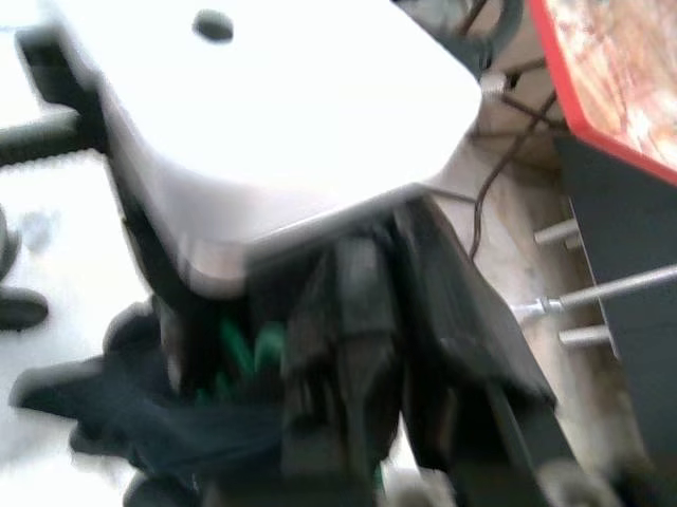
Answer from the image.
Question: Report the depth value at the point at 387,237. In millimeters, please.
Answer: Close to 68 millimeters.

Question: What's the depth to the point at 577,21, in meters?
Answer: The camera is 0.537 meters from the point at 577,21.

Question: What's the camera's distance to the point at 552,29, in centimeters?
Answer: I'd say 47.9 centimeters.

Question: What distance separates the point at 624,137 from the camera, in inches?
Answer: That's 19.3 inches.

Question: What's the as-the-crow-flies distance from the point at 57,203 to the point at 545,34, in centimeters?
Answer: Estimated: 81.7 centimeters.

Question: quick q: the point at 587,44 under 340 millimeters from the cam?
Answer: no

